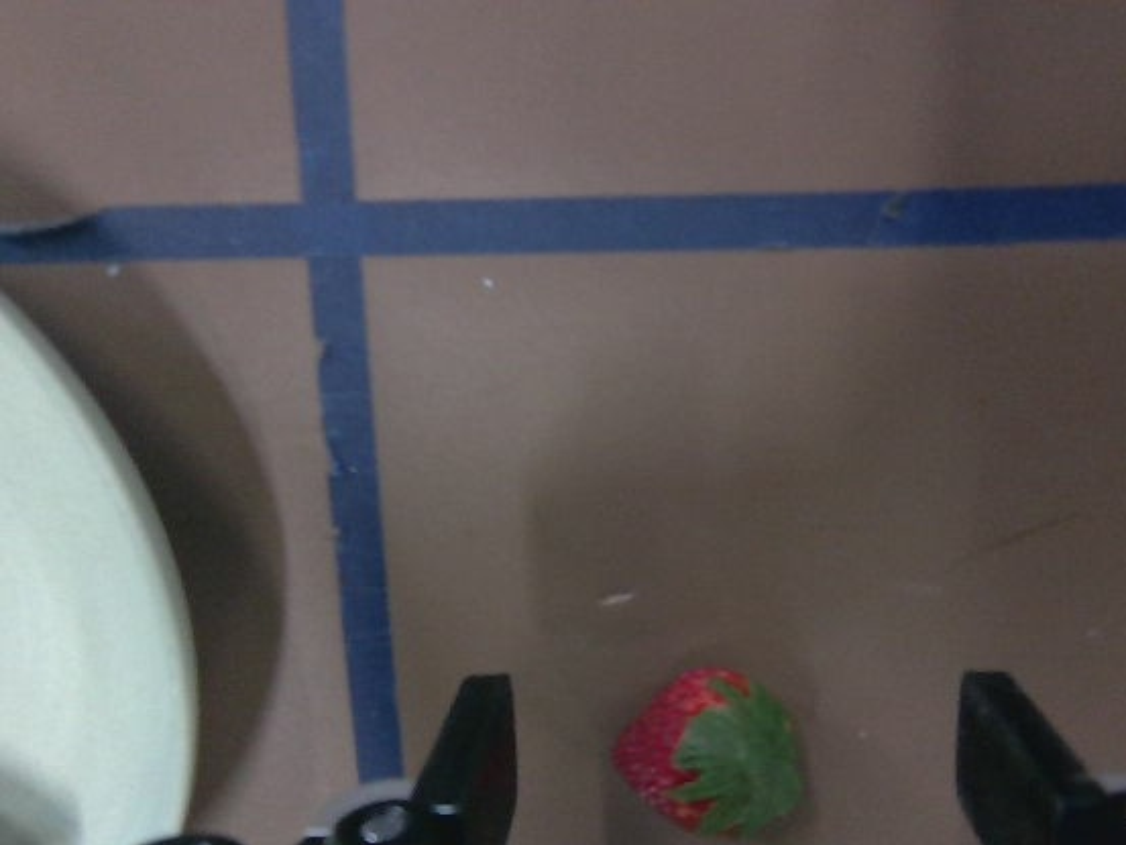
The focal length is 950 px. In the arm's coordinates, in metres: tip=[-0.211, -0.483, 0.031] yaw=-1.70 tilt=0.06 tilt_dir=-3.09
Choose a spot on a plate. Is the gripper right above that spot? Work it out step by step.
Plate: at (96, 650)
Going straight down, the gripper lands at: (726, 632)
Gap right in the image ≈ -0.120 m
Gap up in the image ≈ 0.004 m
Image right, in the arm's axes = (cos(yaw), sin(yaw)) = (cos(-1.70), sin(-1.70)) = (-0.129, -0.992)
Image up, in the arm's axes = (-sin(yaw), cos(yaw)) = (0.992, -0.129)
Move = gap right * image right + gap up * image up = -0.120 * (-0.129, -0.992) + 0.004 * (0.992, -0.129) = (0.019, 0.119) m
New position = tip + move = (-0.211, -0.483) + (0.019, 0.119) = (-0.192, -0.364) m
Distance to move = sqrt(0.019^2 + 0.119^2) = 0.121 m
Lined up (within 0.02 m)? 0.121 >= 0.02, so no
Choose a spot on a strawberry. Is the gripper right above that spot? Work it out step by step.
Strawberry: at (707, 754)
Going straight down, the gripper lands at: (726, 632)
Gap right in the image ≈ -0.004 m
Gap up in the image ≈ -0.022 m
Image right, in the arm's axes = (cos(yaw), sin(yaw)) = (cos(-1.70), sin(-1.70)) = (-0.129, -0.992)
Image up, in the arm's axes = (-sin(yaw), cos(yaw)) = (0.992, -0.129)
Move = gap right * image right + gap up * image up = -0.004 * (-0.129, -0.992) + (-0.022) * (0.992, -0.129) = (-0.021, 0.007) m
New position = tip + move = (-0.211, -0.483) + (-0.021, 0.007) = (-0.232, -0.476) m
Distance to move = sqrt((-0.021)^2 + 0.007^2) = 0.022 m
Lined up (within 0.02 m)? 0.022 >= 0.02, so no
